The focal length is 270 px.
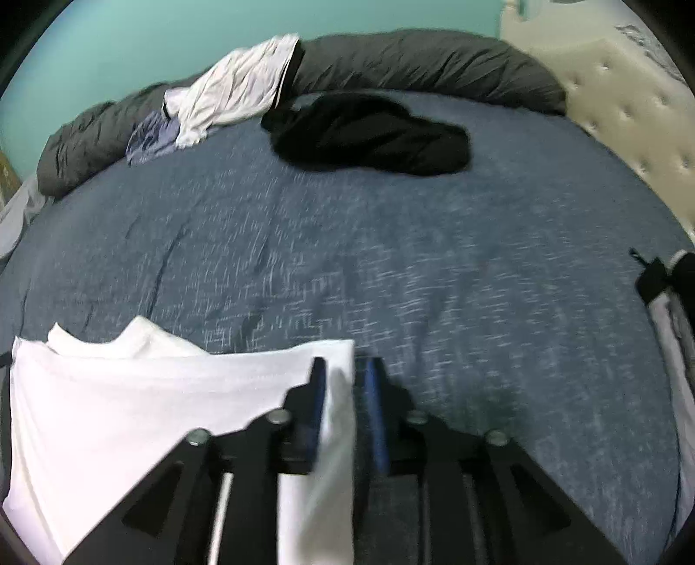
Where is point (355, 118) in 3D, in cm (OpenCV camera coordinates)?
(1.1, -21.6, 26.6)

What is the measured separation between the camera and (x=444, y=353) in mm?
159

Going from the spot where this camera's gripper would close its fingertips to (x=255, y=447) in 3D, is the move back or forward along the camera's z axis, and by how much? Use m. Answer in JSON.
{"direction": "back", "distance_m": 0.067}

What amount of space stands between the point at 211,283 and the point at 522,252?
27.3 centimetres

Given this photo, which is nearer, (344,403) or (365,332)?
(344,403)

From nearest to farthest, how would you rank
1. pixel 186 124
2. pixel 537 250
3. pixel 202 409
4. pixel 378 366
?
pixel 378 366 → pixel 202 409 → pixel 537 250 → pixel 186 124

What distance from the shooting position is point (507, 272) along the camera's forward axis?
18.8cm

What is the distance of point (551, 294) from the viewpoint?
0.563 ft

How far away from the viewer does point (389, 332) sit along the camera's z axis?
0.17 meters

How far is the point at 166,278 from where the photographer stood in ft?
0.71

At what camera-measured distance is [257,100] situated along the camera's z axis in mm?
454

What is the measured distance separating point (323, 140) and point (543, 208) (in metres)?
0.27

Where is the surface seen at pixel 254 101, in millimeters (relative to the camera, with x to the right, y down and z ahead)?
(-206, -445, 454)

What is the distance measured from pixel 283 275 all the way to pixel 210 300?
0.07 metres

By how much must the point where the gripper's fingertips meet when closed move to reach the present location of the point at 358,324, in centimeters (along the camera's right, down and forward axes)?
(0.7, -2.0, 4.6)

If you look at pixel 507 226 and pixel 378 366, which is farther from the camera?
pixel 507 226

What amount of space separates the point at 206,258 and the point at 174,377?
122 millimetres

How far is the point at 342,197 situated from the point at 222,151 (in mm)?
287

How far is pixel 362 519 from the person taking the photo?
108 mm

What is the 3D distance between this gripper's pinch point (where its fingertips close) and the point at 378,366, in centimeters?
2.4

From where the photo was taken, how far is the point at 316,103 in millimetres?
247

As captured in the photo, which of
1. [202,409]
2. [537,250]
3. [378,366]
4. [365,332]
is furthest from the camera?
[537,250]

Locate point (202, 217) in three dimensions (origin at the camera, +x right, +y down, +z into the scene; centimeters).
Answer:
(-16.6, -9.5, 26.5)

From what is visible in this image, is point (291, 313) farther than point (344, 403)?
Yes

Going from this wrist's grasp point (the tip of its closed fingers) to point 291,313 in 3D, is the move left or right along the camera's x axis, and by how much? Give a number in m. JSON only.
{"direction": "left", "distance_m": 0.040}

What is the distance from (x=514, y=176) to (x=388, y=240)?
21.1cm

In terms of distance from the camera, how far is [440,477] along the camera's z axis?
0.05 m
